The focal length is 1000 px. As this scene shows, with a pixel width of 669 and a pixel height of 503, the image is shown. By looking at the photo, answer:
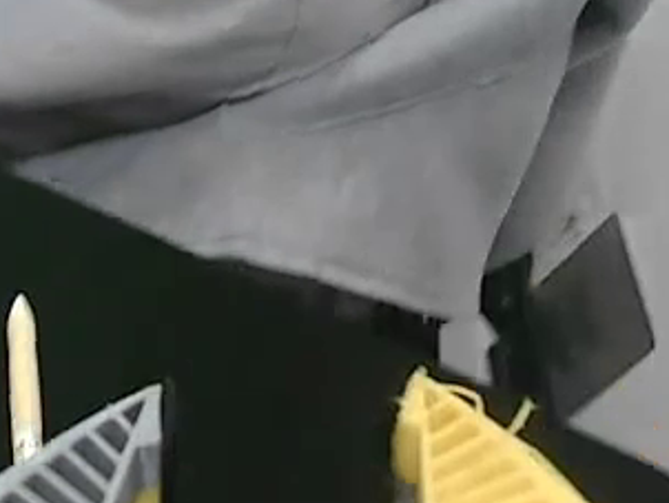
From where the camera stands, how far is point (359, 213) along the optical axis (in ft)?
1.91

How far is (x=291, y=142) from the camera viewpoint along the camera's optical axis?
58.4 cm

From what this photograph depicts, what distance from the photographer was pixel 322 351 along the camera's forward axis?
0.46 metres

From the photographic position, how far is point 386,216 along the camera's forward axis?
58.7 centimetres

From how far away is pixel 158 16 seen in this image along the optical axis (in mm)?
539

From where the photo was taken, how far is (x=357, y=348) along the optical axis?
469 millimetres

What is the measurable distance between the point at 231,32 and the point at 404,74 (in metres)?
0.10

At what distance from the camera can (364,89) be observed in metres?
0.58

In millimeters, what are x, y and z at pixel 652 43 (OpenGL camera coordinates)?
(409, 270, -1324)

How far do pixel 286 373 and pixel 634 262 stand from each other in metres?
0.87

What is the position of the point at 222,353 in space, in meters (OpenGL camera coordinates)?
(-0.047, -0.043, -0.428)

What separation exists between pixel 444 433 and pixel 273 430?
0.997ft

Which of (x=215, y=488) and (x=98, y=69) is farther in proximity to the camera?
(x=98, y=69)

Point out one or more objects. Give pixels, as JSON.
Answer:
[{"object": "pencil", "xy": [23, 382]}]

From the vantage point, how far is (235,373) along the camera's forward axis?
16.73 inches

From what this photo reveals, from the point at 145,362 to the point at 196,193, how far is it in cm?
16.5

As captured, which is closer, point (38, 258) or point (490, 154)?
point (38, 258)
